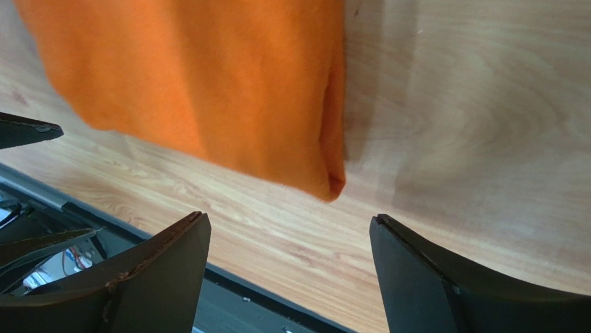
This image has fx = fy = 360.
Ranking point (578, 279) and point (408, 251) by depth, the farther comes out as point (578, 279).
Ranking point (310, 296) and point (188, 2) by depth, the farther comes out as point (310, 296).
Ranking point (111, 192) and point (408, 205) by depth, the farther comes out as point (111, 192).
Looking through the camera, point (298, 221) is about 19.8 cm away.
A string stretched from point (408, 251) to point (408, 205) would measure 5.3 cm.
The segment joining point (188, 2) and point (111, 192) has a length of 23.5 cm.
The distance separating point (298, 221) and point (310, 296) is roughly 7.0 cm.
